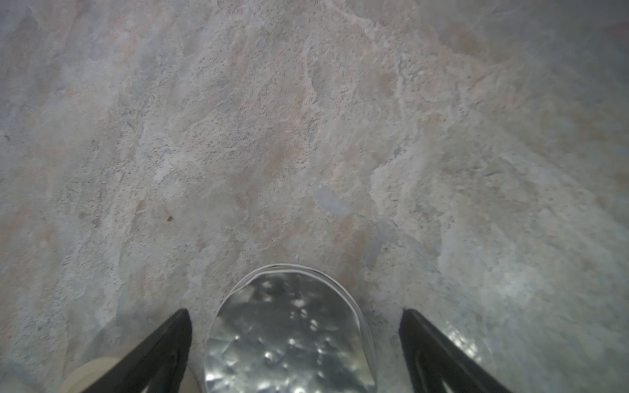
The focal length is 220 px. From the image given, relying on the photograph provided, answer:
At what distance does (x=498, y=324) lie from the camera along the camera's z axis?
0.103 meters

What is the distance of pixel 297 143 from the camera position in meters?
0.134

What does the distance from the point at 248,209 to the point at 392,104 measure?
103 millimetres

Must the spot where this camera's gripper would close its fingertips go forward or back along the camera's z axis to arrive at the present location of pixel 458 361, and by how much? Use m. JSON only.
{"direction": "back", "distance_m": 0.030}

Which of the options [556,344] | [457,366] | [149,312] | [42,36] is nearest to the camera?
[457,366]

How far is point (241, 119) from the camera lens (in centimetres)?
14.3

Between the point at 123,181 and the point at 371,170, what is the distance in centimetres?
16.3

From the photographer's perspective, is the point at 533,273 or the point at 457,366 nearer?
the point at 457,366

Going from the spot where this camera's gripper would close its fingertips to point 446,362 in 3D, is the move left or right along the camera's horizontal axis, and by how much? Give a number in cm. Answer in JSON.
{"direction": "right", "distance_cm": 4.4}

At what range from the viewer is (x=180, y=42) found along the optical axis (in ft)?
0.533

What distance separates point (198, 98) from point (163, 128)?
0.102ft

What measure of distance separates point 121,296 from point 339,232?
0.139 m

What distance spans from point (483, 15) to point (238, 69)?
5.98 inches

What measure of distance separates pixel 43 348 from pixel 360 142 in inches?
9.14

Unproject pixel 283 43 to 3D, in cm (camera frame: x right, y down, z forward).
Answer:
(-1.1, -9.6, 14.8)

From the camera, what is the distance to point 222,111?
0.147 meters

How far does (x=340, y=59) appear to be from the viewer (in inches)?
5.47

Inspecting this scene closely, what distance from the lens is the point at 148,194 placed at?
0.146 metres

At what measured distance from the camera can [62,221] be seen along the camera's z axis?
15.4 centimetres

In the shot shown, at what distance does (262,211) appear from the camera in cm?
13.1

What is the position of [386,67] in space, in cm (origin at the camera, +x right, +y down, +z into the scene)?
(5.2, -7.3, 13.3)

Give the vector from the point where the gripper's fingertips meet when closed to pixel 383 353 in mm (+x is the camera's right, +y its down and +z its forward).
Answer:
(40, 22, 13)

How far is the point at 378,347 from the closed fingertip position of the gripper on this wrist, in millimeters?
45

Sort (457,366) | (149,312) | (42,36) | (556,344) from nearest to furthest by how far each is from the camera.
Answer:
(457,366) → (556,344) → (149,312) → (42,36)

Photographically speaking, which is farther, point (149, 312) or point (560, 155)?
point (149, 312)

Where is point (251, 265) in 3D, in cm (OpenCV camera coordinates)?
(-2.8, 3.7, 12.6)

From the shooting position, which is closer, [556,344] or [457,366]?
[457,366]
